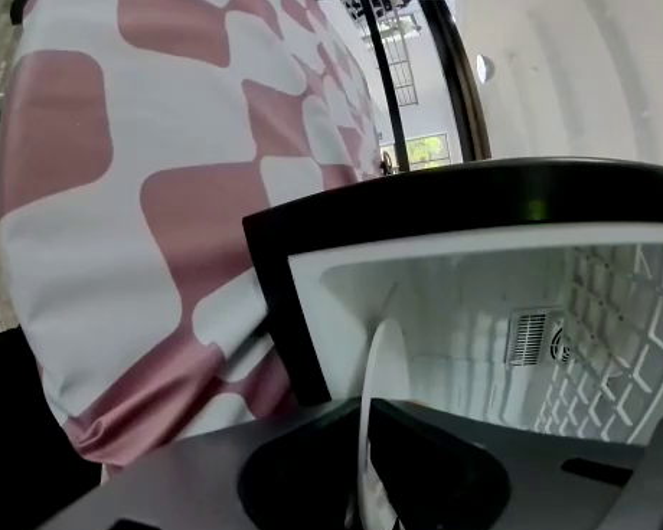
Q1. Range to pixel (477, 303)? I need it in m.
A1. It's 0.243 m away.

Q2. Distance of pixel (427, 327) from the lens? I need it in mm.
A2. Maybe 282 mm.

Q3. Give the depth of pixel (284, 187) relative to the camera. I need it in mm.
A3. The camera is 172 mm from pixel (284, 187).

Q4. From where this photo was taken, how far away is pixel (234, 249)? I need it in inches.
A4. Roughly 4.8 in.

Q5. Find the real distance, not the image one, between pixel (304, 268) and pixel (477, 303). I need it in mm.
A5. My estimate is 258 mm.

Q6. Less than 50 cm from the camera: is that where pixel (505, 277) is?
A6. yes

